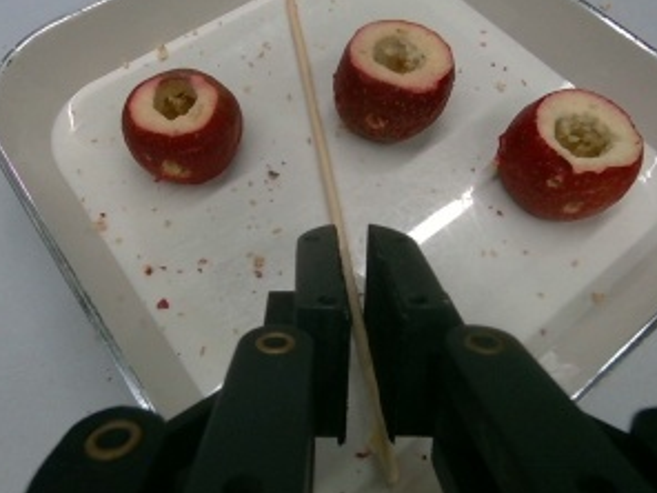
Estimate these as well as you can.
Does point (191, 356) lie farther from the camera than the thin wooden skewer at (320, 141)?
A. Yes B. No
Answer: B
Depth of point (425, 136) from the viewer?
A. 13 cm B. 24 cm
Answer: A
Could you estimate how far the white square tray at (32, 163) is from the camera?
A. 6 cm B. 12 cm
Answer: B
does point (564, 47) sit closer to the lens than point (187, 296) does
A. Yes B. No
Answer: B
depth from camera for point (600, 398)
A. 6 cm B. 11 cm C. 3 cm
Answer: B
Estimate the distance from the camera to point (609, 187).
A. 6 cm B. 11 cm C. 3 cm
Answer: B
How far are the thin wooden skewer at (320, 141) and the white square tray at (32, 163) from each other?
A. 7 cm B. 3 cm C. 5 cm
Answer: A
